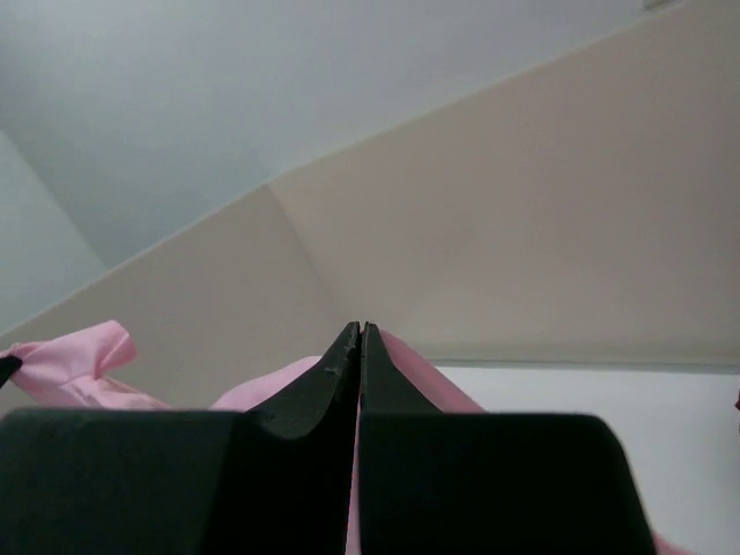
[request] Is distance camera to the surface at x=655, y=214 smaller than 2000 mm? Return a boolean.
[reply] true
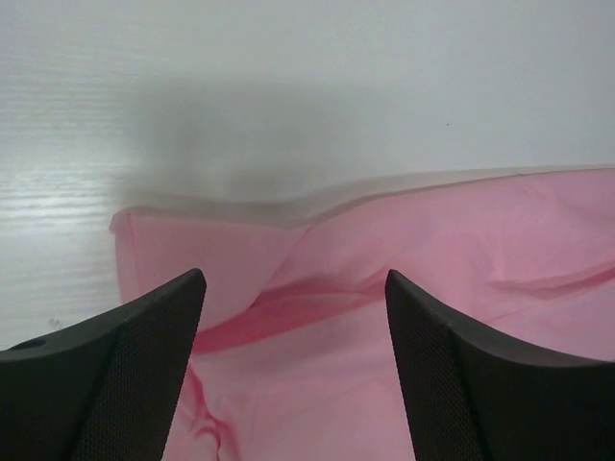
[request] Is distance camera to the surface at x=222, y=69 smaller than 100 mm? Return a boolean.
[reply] false
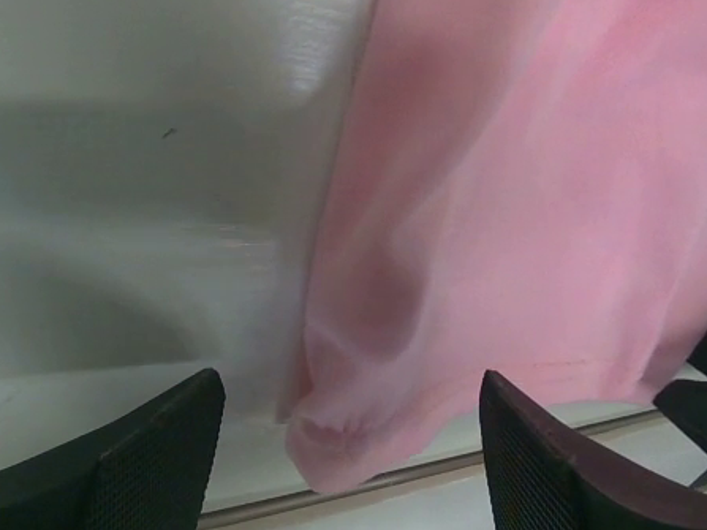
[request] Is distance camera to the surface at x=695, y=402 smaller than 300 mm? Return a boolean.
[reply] true
